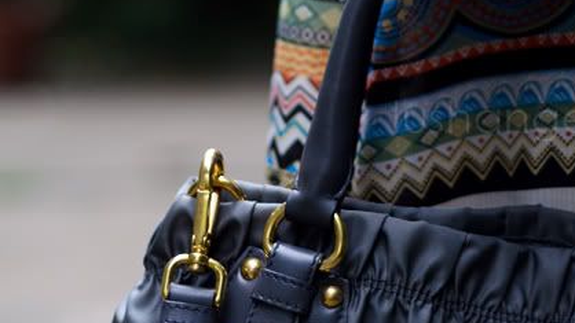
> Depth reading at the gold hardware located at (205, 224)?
Approx. 77 cm.
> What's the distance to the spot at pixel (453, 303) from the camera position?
Approx. 75 cm.
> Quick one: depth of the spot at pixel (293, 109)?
Approx. 86 cm.
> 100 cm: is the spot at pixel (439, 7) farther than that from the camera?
No.
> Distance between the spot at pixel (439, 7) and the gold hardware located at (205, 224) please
Approx. 13 cm.
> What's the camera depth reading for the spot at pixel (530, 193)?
Approx. 79 cm.
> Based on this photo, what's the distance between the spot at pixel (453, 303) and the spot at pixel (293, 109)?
Approx. 14 cm.
